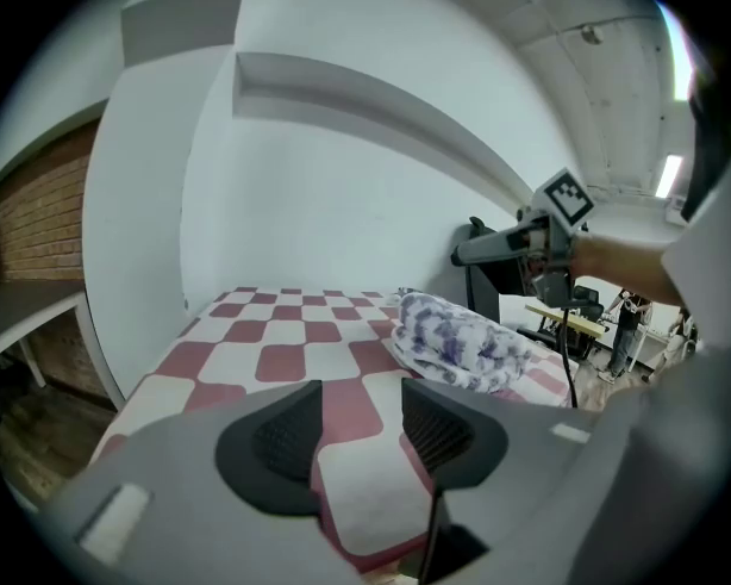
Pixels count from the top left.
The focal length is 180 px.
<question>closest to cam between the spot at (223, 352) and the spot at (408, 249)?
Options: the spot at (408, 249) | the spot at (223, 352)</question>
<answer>the spot at (223, 352)</answer>
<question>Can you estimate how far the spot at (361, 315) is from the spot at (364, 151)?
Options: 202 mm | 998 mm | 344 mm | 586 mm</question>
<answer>586 mm</answer>
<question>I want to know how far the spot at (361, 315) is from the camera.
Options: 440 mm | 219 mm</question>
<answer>440 mm</answer>
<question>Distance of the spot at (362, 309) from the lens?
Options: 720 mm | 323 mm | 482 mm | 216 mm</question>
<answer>482 mm</answer>
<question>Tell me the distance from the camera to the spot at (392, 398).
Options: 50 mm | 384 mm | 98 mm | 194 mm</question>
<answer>194 mm</answer>
